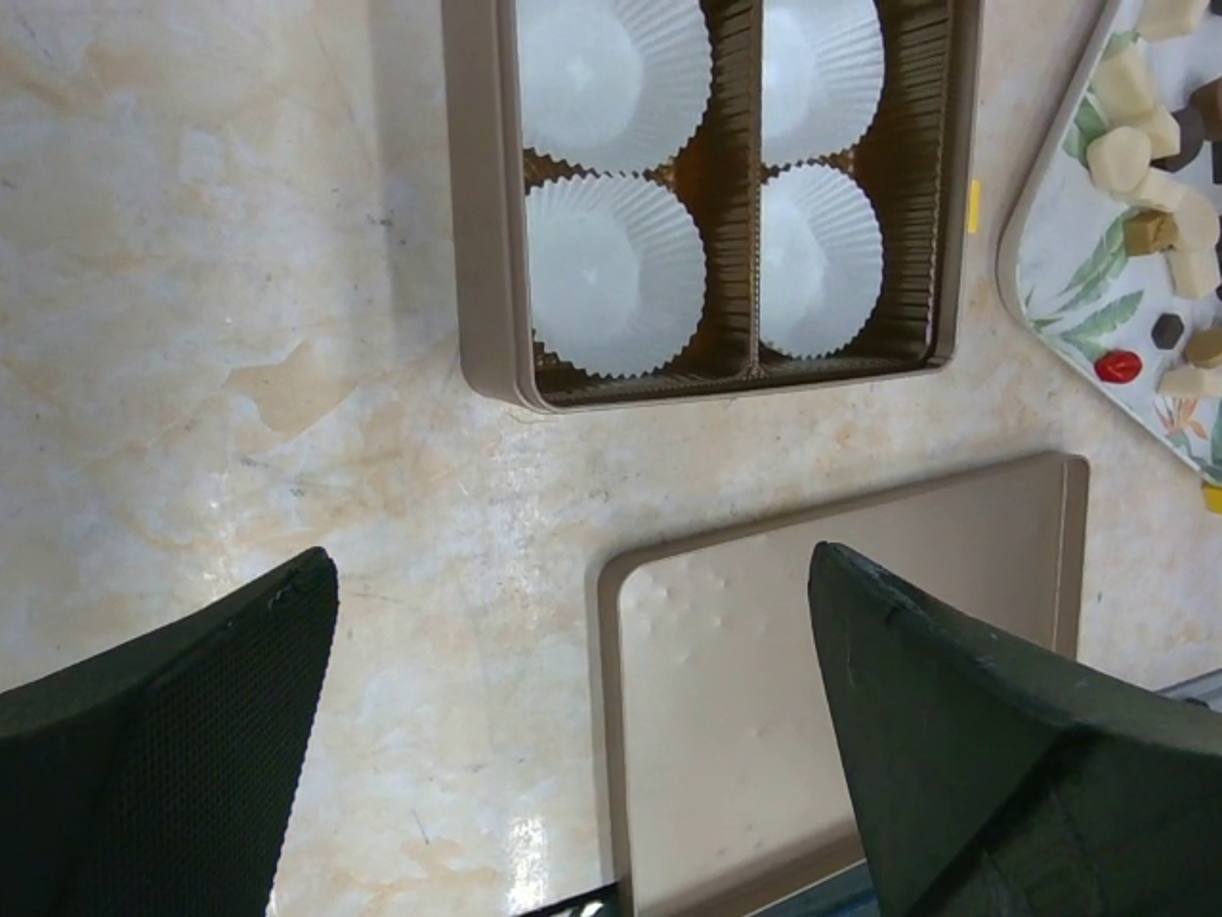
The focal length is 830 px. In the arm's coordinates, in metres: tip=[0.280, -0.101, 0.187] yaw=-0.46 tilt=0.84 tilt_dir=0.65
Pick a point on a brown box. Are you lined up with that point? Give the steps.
Brown box: at (905, 163)
Spot straight below the gripper: (362, 452)
Offset right in the picture ~ 0.225 m
Offset up in the picture ~ 0.116 m
Picture right, in the arm's axes = (cos(yaw), sin(yaw)) = (cos(-0.46), sin(-0.46)) = (0.896, -0.444)
Picture up, in the arm's axes = (-sin(yaw), cos(yaw)) = (0.444, 0.896)
Move = offset right * picture right + offset up * picture up = 0.225 * (0.896, -0.444) + 0.116 * (0.444, 0.896) = (0.253, 0.004) m
Target = tip + move = (0.280, -0.101) + (0.253, 0.004) = (0.533, -0.097) m
Distance to move = sqrt(0.253**2 + 0.004**2) = 0.253 m
Lined up (within 0.02 m)? 0.253 >= 0.02, so no
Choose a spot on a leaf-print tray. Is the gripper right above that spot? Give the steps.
Leaf-print tray: at (1091, 297)
Spot straight below the gripper: (362, 452)
Offset right in the picture ~ 0.412 m
Offset up in the picture ~ 0.067 m
Picture right, in the arm's axes = (cos(yaw), sin(yaw)) = (cos(-0.46), sin(-0.46)) = (0.896, -0.444)
Picture up, in the arm's axes = (-sin(yaw), cos(yaw)) = (0.444, 0.896)
Move = offset right * picture right + offset up * picture up = 0.412 * (0.896, -0.444) + 0.067 * (0.444, 0.896) = (0.399, -0.123) m
Target = tip + move = (0.280, -0.101) + (0.399, -0.123) = (0.679, -0.224) m
Distance to move = sqrt(0.399**2 + (-0.123)**2) = 0.418 m
Lined up (within 0.02 m)? 0.418 >= 0.02, so no
